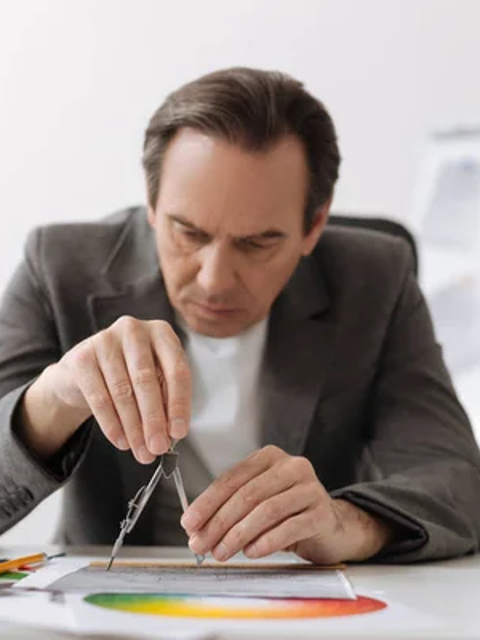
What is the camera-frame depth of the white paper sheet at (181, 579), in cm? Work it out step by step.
Opposite edges: (54, 579), (352, 586)
Real span across the view ≈ 21.7 cm
Span in the image = sqrt((352 - 54)^2 + (586 - 579)^2) = 298 px
Focal length ≈ 1070 px
Depth = focal length * real span / span in the image = 1070 * 21.7 / 298 = 77.9 cm
